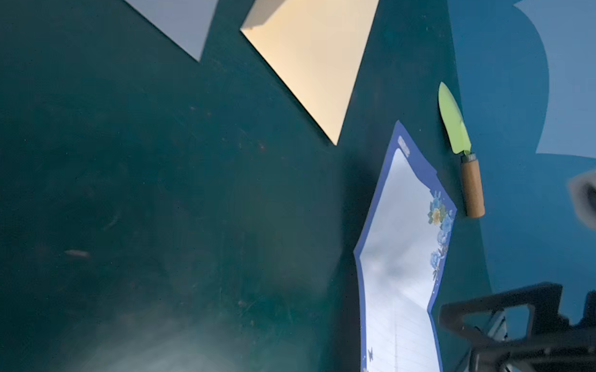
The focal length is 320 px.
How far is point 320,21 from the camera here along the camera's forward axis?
28.1 cm

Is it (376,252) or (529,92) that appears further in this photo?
(529,92)

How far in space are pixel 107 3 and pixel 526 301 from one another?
12.75 inches

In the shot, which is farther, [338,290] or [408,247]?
[408,247]

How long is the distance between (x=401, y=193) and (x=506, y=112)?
325 millimetres

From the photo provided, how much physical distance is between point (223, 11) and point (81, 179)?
0.425ft

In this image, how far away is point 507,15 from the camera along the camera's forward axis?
54.2cm

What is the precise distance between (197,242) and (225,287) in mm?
30

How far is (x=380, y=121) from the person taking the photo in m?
0.341

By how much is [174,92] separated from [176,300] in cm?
10.1

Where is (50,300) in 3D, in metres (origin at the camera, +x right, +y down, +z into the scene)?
(-0.098, 0.042, 0.113)

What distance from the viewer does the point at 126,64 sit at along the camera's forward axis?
153mm

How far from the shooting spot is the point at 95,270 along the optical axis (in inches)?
5.00

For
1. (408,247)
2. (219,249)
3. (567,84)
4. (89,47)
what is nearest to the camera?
(89,47)

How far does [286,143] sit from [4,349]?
0.184 metres

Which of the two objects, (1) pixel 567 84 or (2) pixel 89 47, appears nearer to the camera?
(2) pixel 89 47

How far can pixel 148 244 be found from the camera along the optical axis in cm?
14.7

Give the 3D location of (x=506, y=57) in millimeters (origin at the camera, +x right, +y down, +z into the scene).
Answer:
(303, -171, 545)

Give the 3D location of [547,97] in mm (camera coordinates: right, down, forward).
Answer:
(349, -112, 525)

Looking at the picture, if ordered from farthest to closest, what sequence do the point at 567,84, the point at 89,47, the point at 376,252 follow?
the point at 567,84 → the point at 376,252 → the point at 89,47

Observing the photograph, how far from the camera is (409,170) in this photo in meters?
0.351

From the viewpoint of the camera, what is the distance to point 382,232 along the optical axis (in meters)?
0.297

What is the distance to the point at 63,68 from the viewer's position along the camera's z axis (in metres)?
0.132
